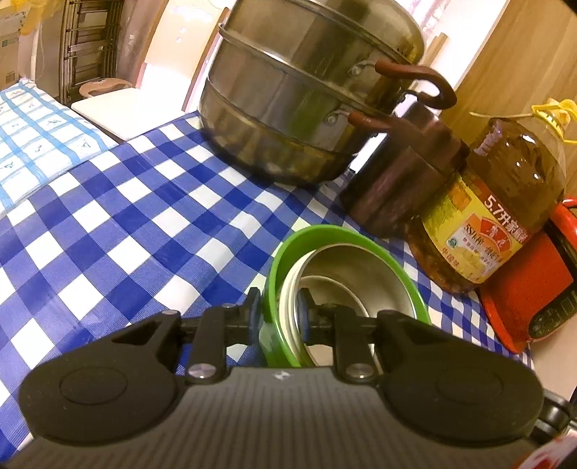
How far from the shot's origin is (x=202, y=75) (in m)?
1.029

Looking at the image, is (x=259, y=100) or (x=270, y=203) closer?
(x=259, y=100)

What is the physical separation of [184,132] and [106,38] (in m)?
1.895

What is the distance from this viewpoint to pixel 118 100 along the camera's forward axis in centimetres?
94.3

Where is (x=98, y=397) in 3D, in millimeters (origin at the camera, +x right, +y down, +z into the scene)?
(-42, 39, 42)

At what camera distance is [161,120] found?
1.003 meters

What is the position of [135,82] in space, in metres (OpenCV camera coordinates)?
(-0.769, -0.768, 1.110)

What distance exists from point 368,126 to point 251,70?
0.468 feet

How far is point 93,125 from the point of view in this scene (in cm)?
76.4

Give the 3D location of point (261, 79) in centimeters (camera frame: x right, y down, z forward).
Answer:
(-2.2, -16.4, 26.4)

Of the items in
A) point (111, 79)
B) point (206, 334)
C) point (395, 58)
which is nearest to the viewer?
point (206, 334)

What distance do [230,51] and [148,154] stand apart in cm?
15.9

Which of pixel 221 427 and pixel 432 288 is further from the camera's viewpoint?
pixel 432 288

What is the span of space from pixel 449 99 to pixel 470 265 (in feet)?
0.772

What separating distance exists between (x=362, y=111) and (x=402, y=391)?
29.0cm

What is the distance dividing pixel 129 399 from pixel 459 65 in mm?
842

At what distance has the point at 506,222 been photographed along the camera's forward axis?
0.264 metres

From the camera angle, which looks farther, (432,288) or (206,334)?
(432,288)

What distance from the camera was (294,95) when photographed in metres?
0.267

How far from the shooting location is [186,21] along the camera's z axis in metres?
0.882

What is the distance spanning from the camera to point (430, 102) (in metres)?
0.249

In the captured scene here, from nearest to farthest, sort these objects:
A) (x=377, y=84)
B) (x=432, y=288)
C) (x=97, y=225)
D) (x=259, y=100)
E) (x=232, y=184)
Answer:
(x=97, y=225) → (x=377, y=84) → (x=259, y=100) → (x=232, y=184) → (x=432, y=288)

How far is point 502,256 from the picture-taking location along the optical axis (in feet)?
0.956
